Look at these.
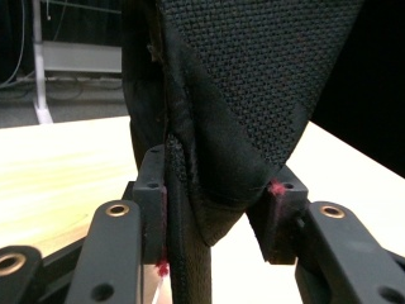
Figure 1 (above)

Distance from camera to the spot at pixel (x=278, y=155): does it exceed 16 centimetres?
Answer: No
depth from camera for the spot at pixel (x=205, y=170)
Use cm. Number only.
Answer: 7.9
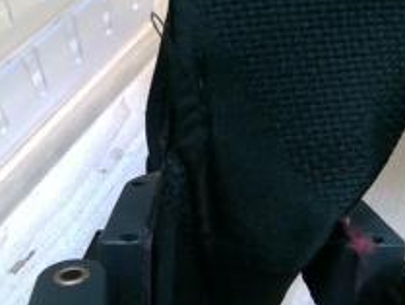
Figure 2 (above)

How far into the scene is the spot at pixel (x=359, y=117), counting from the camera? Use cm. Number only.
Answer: 7.7
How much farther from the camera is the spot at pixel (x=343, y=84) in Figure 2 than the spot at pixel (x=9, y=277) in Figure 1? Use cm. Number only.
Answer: 2.6
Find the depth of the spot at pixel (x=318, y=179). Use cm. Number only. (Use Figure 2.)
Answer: 7.9
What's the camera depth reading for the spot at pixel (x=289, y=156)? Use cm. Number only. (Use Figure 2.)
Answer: 7.8
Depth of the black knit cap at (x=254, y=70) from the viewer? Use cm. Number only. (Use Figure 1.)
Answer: 7.1
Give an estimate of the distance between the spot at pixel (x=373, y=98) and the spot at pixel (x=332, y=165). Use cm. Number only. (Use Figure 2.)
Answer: 1.4
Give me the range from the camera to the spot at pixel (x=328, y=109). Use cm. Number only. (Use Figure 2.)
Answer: 7.6
